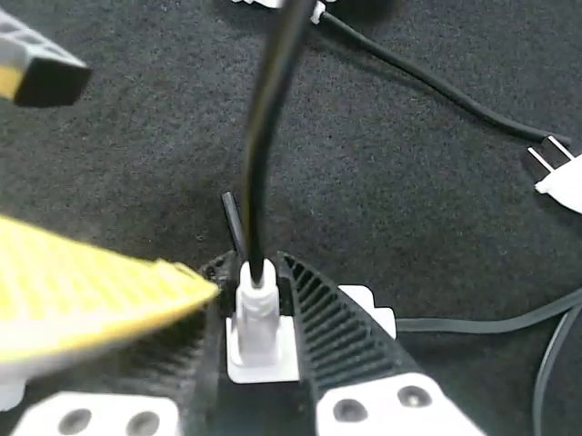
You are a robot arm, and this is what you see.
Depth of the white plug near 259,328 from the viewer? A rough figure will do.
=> 12 cm
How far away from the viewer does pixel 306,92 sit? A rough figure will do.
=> 19 cm
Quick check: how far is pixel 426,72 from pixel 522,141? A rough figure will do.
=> 5 cm
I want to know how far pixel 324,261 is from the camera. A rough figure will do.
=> 16 cm
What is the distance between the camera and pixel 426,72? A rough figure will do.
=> 19 cm
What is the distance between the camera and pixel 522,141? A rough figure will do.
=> 19 cm
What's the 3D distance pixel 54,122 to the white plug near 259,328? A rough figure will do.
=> 13 cm
